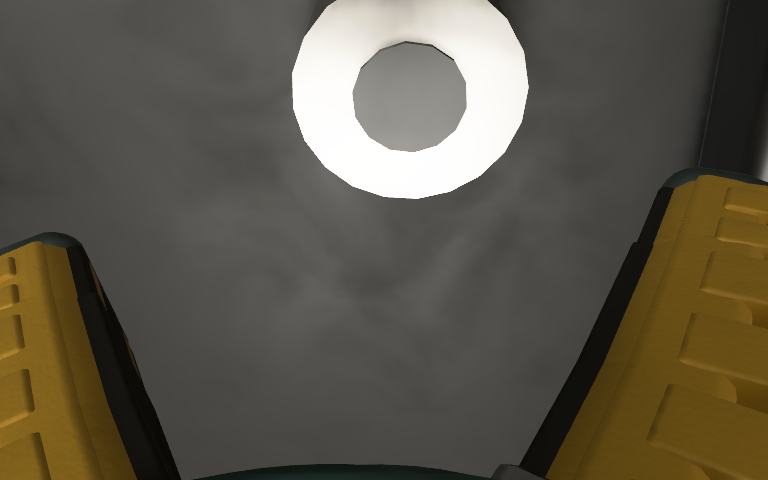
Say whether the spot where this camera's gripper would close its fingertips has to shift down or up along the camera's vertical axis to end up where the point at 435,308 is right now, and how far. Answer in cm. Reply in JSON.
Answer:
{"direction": "down", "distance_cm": 2.3}

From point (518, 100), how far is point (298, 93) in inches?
2.57

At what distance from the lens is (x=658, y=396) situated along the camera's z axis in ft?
0.223

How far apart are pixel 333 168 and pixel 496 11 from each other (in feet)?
0.222

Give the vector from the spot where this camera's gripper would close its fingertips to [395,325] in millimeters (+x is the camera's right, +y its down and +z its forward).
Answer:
(8, 31, 166)

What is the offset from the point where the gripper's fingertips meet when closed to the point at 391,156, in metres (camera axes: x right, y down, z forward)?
(0.005, -0.034, 0.081)

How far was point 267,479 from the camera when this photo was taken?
0.146ft

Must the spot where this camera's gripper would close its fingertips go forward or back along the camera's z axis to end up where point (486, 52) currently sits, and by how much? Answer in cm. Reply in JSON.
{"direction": "forward", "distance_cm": 6.2}

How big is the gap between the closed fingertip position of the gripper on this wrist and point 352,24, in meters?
0.089

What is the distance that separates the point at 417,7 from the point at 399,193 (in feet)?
0.194

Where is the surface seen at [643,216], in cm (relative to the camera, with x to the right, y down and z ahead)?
(10.2, -0.9, 25.0)

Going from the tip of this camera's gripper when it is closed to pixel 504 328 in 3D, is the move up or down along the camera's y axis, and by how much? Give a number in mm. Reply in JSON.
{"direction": "down", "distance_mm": 32}

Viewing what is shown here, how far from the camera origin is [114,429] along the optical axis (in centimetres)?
7.6

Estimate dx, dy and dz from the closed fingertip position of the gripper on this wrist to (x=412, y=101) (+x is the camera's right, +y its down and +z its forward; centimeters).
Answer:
(1.1, -4.8, 6.9)

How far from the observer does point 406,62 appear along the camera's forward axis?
0.180m

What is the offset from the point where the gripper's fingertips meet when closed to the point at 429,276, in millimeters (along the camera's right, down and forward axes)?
(22, 8, 150)

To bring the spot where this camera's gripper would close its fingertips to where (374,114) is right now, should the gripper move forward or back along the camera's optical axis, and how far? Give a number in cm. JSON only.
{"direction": "forward", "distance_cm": 7.1}

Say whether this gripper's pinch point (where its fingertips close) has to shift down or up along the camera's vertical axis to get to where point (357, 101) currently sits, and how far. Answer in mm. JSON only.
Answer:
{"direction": "up", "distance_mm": 48}

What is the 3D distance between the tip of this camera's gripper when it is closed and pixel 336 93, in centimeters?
8.7

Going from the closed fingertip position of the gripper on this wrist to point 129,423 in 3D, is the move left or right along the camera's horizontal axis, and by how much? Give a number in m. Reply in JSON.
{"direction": "left", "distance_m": 0.028}
